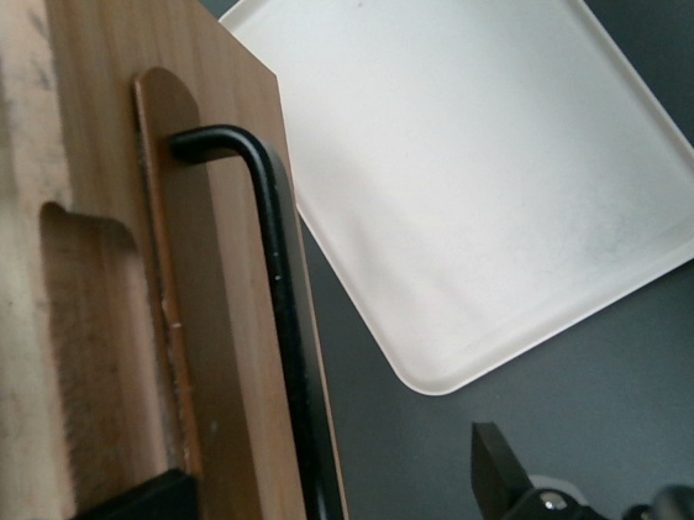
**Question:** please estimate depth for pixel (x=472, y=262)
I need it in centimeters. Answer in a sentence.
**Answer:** Along the camera's viewing axis, pixel (x=472, y=262) is 38.1 centimeters out.

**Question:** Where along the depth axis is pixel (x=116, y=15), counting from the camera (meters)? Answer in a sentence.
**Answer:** Measured from the camera, pixel (x=116, y=15) is 0.142 meters away.

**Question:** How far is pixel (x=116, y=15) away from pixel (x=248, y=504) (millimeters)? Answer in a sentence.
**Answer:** The vector from pixel (x=116, y=15) to pixel (x=248, y=504) has a length of 157 millimeters.

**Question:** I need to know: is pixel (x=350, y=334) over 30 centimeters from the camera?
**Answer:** yes

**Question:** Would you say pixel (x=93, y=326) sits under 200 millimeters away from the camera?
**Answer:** yes

